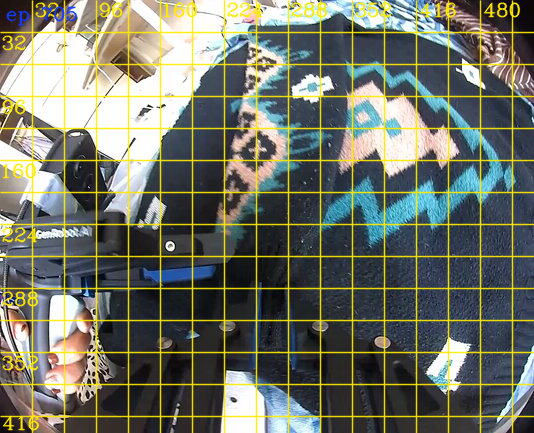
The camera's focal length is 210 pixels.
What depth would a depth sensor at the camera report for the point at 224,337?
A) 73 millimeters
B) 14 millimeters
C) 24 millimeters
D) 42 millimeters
A) 73 millimeters
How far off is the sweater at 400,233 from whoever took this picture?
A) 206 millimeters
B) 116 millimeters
B) 116 millimeters
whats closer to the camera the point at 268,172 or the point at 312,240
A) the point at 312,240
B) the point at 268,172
A) the point at 312,240
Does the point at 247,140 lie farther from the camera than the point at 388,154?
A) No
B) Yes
B) Yes
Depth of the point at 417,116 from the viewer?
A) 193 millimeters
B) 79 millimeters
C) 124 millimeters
C) 124 millimeters
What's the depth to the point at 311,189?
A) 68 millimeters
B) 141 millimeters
B) 141 millimeters
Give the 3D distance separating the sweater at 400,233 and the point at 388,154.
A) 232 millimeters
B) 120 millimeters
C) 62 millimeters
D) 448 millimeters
C) 62 millimeters
